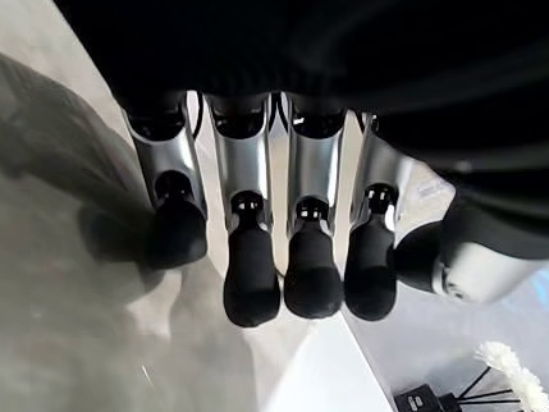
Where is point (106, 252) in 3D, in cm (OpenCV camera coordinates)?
(-5.0, 1.4, 12.1)

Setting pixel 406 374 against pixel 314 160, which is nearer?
pixel 314 160

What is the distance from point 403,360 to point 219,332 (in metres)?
0.400

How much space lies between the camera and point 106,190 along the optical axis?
0.444 feet

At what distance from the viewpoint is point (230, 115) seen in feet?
0.394

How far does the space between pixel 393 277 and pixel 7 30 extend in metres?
0.140

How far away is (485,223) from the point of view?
79 mm

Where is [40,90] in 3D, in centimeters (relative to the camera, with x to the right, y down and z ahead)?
(-7.4, -3.6, 13.4)

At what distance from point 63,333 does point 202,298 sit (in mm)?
67

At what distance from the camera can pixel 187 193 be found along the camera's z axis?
12.7cm

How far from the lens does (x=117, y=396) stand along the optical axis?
0.099 metres

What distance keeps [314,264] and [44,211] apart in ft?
0.251

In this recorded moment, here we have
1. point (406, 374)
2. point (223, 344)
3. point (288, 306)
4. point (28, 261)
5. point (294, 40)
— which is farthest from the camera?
point (406, 374)

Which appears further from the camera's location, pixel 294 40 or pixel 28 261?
pixel 28 261

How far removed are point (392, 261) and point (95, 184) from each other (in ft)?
0.320

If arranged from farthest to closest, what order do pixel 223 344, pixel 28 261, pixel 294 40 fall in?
pixel 223 344 > pixel 28 261 > pixel 294 40

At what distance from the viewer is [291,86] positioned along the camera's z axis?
0.249ft

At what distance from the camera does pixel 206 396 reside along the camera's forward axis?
12.8cm

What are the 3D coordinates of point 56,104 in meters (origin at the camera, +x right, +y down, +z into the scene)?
(-0.071, -0.033, 0.138)

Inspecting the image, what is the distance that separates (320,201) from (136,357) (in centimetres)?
7.7

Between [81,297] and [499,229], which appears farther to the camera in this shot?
[81,297]

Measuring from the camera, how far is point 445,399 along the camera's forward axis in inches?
17.68

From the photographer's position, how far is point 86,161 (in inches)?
5.24
